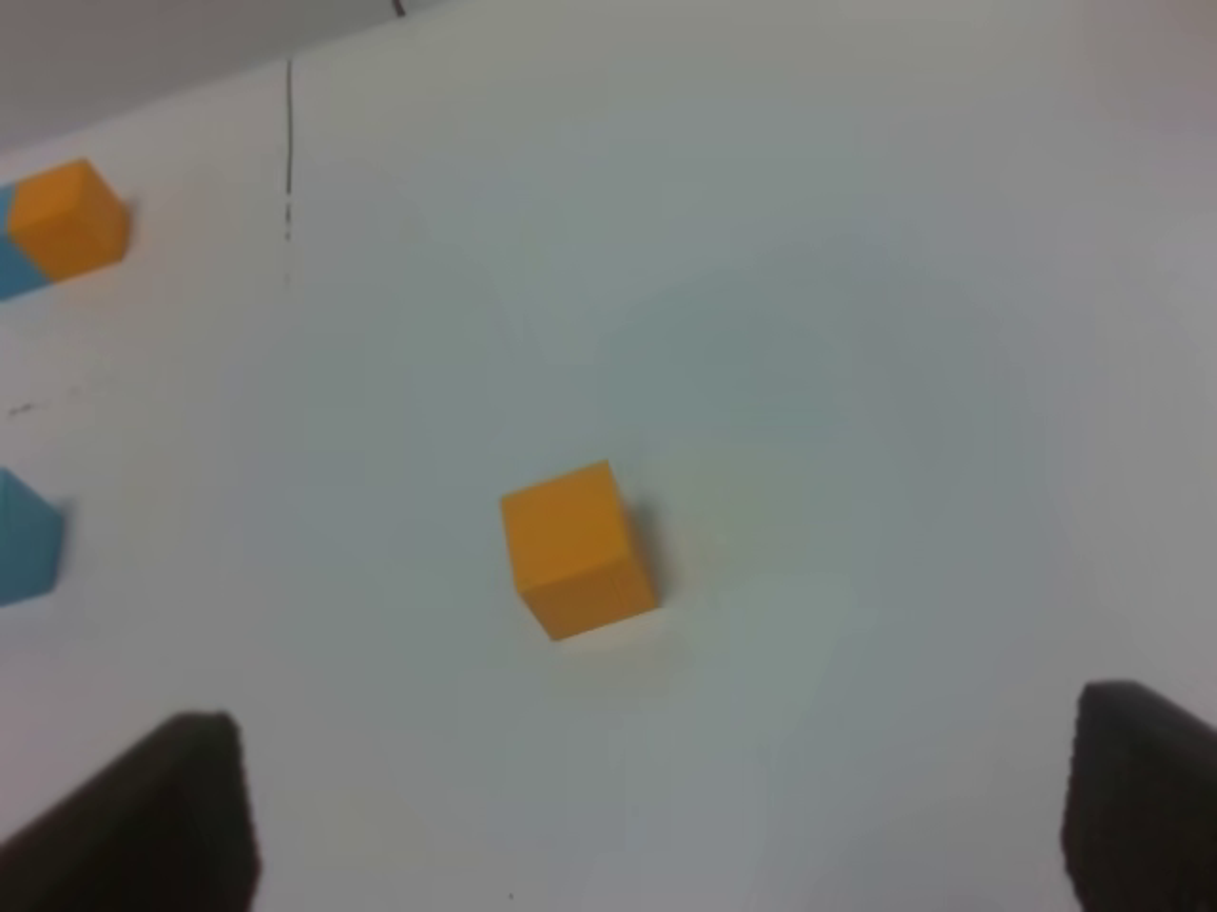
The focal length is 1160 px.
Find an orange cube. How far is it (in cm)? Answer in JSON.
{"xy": [575, 548], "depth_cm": 38.0}
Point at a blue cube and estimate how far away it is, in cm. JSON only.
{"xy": [23, 542], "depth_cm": 46.7}
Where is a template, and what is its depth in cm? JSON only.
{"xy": [71, 217], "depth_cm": 57.5}
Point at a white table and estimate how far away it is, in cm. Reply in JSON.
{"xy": [856, 380], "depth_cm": 45.3}
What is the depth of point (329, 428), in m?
0.498
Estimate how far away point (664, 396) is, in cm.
47.1
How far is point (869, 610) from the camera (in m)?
0.392
